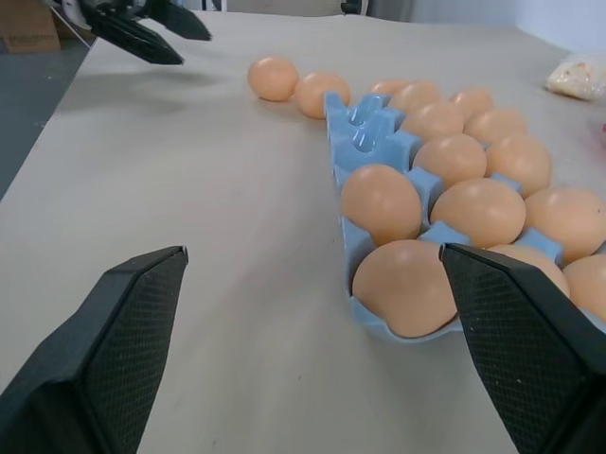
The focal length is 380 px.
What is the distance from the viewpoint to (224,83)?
0.396 metres

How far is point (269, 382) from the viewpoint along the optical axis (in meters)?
0.148

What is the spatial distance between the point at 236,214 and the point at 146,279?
154 mm

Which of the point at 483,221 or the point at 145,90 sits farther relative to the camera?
the point at 145,90

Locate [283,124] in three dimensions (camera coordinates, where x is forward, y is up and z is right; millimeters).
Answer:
(334, 90, -14)

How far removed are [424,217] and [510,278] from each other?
0.429ft

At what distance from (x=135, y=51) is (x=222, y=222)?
0.823ft

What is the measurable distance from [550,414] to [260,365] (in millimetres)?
110

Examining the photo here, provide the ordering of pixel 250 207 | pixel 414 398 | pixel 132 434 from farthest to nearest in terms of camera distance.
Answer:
pixel 250 207
pixel 414 398
pixel 132 434

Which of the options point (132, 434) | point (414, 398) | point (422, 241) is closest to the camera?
point (132, 434)

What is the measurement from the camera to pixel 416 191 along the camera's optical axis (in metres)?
0.202

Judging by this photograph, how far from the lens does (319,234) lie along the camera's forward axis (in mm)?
224

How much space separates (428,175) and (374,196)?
0.050 meters

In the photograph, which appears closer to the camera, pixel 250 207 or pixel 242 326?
pixel 242 326

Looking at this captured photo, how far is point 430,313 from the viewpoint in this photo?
0.490 ft

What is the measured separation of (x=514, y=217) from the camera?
188mm

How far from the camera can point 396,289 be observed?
0.154 m

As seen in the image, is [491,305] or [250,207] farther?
[250,207]

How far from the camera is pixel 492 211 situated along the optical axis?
0.624ft

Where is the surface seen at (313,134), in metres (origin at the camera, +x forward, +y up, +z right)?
(0.324, 0.079, 0.013)

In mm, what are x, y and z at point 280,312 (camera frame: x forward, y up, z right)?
(175, -40, -9)

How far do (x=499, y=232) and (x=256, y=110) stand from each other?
0.244 meters

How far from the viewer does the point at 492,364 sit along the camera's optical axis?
78mm
